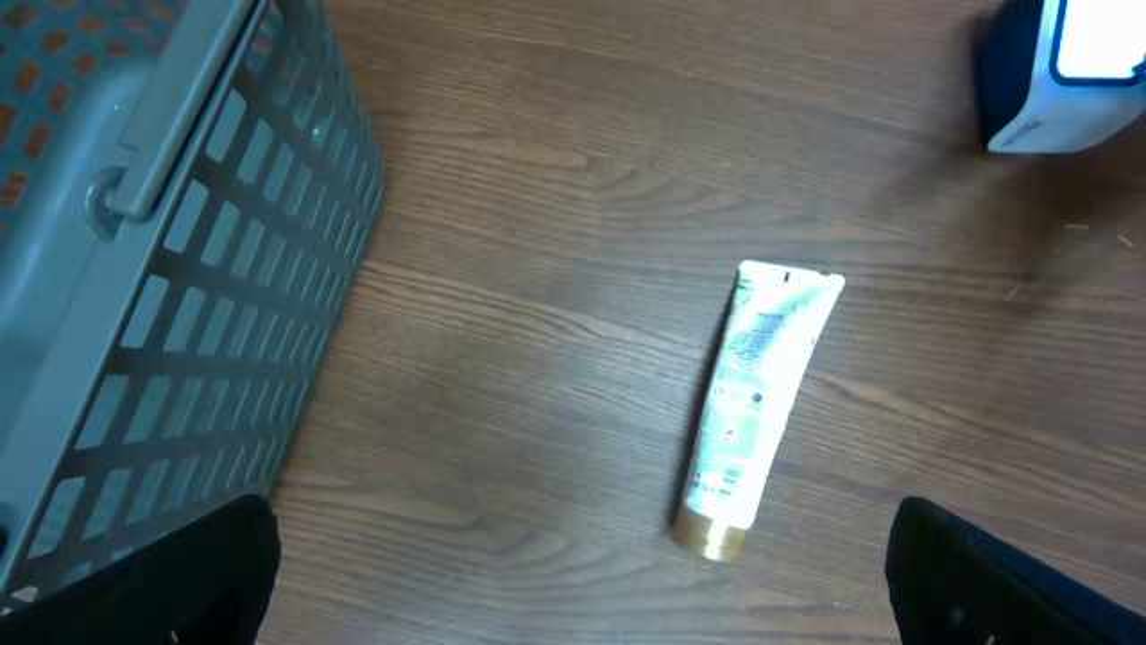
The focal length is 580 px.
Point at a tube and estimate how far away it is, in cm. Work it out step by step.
Location: (785, 296)
Endpoints: (688, 549), (794, 269)
Apparent size = √((794 - 688)² + (549 - 269)²) = 299 px
True size ≈ 21.6 cm
Distance = focal length · true size / apparent size = 580 · 21.6 / 299 = 41.9 cm
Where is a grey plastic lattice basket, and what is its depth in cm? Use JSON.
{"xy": [192, 158], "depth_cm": 19.0}
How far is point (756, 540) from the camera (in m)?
0.423
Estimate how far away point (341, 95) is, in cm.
30.7
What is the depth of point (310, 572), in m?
0.416
